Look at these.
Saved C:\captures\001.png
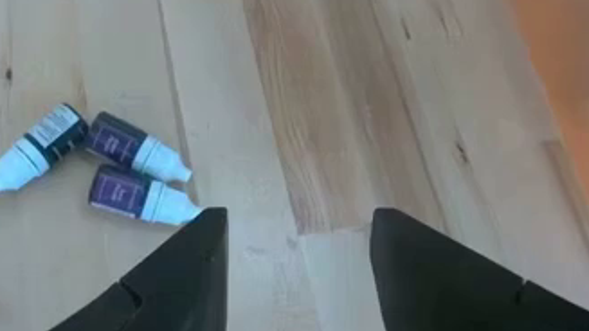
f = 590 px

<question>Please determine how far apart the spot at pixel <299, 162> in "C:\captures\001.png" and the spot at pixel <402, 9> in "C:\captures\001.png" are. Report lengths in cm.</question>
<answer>approx. 12.0 centimeters</answer>
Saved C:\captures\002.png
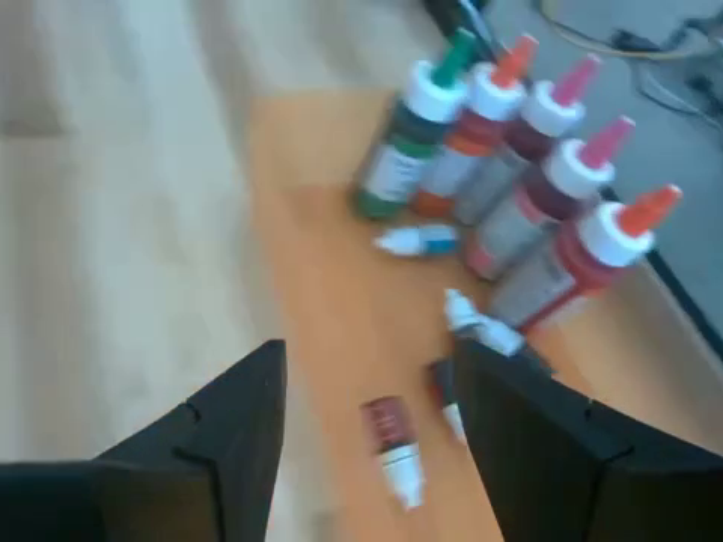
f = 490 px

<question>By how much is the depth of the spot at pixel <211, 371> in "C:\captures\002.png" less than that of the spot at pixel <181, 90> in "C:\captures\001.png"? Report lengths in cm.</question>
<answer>5.6 centimeters</answer>
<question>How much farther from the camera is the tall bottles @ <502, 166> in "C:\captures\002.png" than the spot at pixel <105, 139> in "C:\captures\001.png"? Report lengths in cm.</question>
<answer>4.0 centimeters</answer>
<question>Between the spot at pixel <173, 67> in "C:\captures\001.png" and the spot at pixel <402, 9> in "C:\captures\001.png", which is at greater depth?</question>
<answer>the spot at pixel <402, 9> in "C:\captures\001.png"</answer>
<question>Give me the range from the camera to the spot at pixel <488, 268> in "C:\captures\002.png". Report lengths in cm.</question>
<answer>approx. 30.0 centimeters</answer>
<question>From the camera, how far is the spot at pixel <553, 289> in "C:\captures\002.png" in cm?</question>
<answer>approx. 25.1 centimeters</answer>
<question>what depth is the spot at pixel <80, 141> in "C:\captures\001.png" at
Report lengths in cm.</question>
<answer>approx. 24.9 centimeters</answer>
